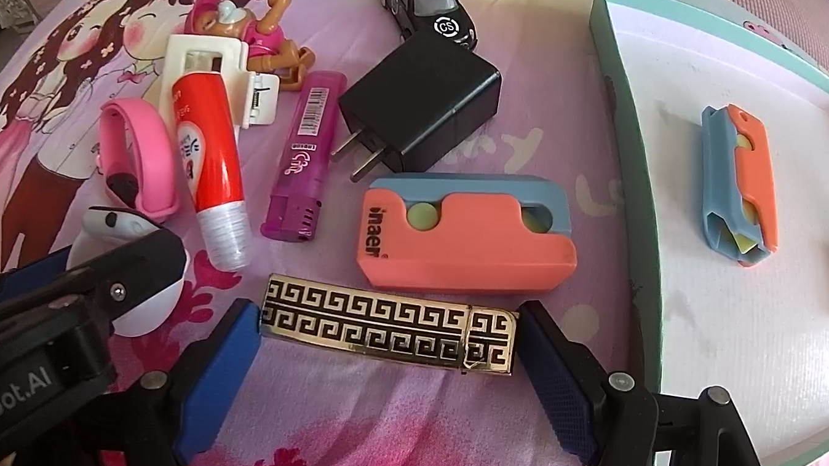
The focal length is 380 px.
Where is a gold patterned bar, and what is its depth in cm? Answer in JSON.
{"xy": [389, 331], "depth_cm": 10.5}
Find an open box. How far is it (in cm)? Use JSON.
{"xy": [631, 160], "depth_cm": 11.8}
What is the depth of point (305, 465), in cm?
10.0
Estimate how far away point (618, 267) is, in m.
0.118
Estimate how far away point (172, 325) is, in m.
0.124
